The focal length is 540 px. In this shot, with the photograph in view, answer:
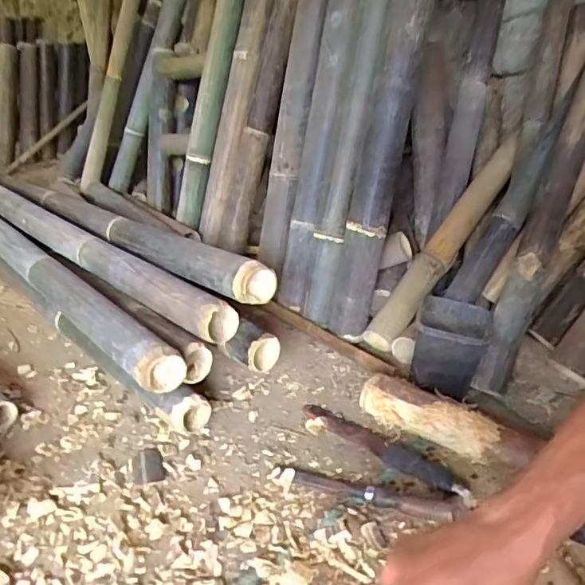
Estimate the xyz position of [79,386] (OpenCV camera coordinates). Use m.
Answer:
(-0.361, 0.160, 0.917)

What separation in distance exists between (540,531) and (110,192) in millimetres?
1438

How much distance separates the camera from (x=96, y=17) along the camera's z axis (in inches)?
76.37

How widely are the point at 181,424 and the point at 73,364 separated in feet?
0.990

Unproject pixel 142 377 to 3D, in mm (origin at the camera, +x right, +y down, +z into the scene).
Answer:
(-200, 113, 721)

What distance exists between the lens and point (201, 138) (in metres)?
1.301

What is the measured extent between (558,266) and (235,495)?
0.613 m

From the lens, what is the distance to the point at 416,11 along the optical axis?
0.827 m

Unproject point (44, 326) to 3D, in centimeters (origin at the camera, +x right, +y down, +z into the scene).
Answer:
(-49.5, 6.8, 108.1)

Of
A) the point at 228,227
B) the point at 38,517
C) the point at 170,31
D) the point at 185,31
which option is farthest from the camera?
the point at 185,31

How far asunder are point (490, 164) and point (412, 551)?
2.849ft

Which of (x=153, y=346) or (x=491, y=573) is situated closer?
(x=491, y=573)

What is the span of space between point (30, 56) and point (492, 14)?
5.999 ft

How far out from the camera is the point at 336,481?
2.339 feet

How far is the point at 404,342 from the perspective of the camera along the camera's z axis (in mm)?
913

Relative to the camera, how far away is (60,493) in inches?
28.32

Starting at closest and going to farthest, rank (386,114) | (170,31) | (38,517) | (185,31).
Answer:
1. (38,517)
2. (386,114)
3. (170,31)
4. (185,31)

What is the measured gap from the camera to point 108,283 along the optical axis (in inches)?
38.78

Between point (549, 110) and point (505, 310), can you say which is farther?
point (549, 110)

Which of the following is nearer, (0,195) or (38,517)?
(38,517)

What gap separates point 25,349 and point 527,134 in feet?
3.475

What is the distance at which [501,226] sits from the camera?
93.2 centimetres

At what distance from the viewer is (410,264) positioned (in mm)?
1040
